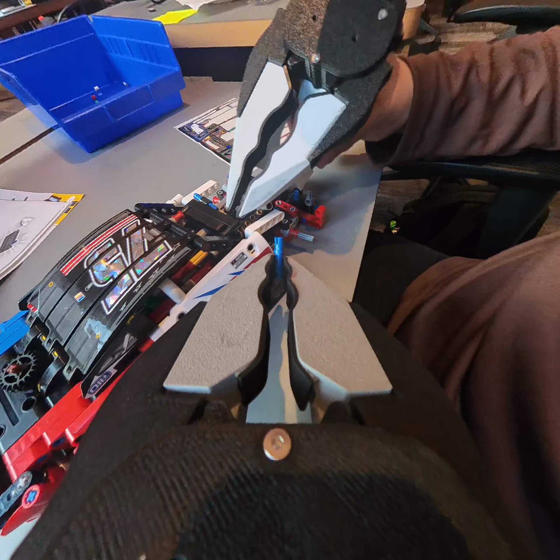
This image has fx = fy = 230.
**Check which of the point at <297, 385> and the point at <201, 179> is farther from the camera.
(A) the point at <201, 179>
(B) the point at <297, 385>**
A

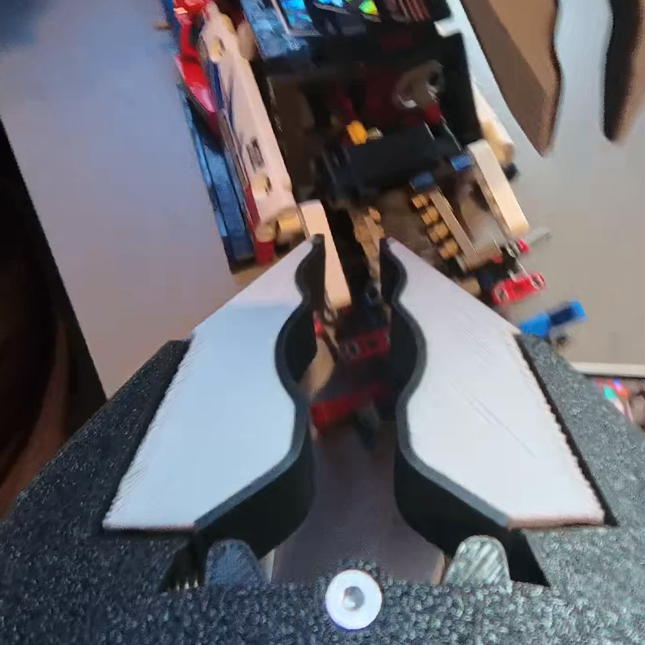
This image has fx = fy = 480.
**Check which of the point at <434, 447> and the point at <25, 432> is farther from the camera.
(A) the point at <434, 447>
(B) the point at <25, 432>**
B

